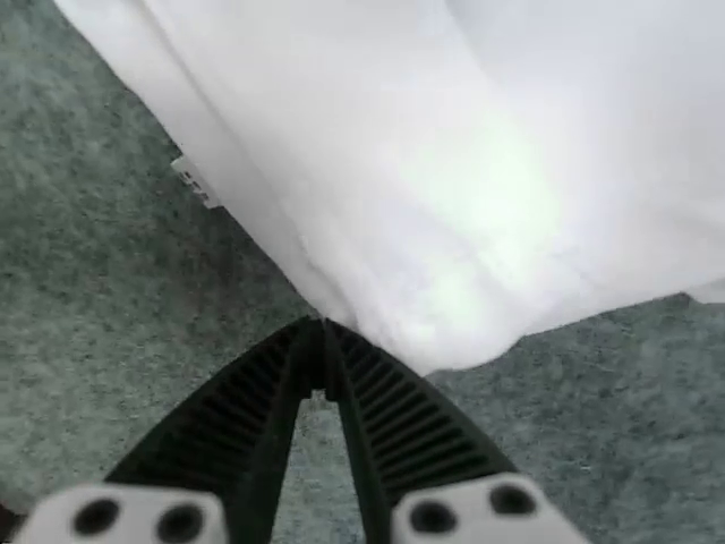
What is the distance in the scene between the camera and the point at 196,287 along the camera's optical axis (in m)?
0.162

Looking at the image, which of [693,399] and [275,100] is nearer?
[275,100]

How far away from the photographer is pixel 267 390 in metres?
0.108

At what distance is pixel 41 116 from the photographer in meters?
0.135

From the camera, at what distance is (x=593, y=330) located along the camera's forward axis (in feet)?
0.511

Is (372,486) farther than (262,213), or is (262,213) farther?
(262,213)

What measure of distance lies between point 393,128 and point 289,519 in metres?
0.185

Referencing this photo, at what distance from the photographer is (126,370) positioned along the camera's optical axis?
0.606 ft

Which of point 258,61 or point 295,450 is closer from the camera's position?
point 258,61

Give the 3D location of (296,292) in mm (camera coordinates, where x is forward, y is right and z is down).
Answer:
(159, -19, 9)

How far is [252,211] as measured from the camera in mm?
141

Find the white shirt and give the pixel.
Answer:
(453, 170)

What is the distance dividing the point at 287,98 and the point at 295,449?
13.7 centimetres

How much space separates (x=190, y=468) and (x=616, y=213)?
0.108 metres

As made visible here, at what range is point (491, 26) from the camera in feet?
0.361

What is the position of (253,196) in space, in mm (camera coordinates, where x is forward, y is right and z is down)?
(138, -28, -19)

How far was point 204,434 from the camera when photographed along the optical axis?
3.62 inches

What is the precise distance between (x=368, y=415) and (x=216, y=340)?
0.089 metres
